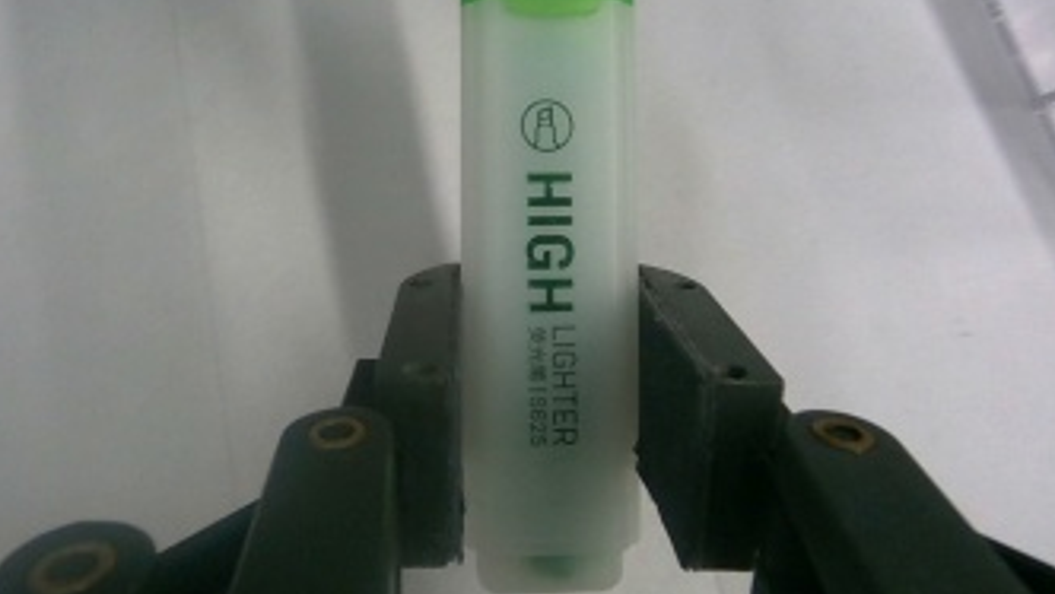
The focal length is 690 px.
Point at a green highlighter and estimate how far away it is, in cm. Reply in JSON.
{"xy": [548, 182], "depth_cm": 8.1}
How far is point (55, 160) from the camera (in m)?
0.143
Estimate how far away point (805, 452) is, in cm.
6.6
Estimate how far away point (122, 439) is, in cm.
13.1
